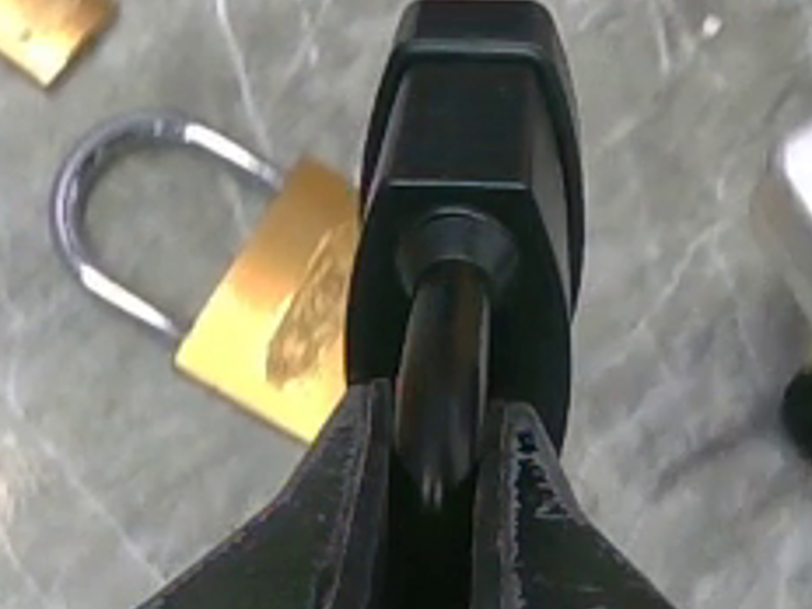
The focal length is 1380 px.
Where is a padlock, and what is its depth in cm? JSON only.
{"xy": [260, 344], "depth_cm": 34.6}
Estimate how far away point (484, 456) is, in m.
0.123
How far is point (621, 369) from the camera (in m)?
0.392
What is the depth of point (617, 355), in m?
0.392
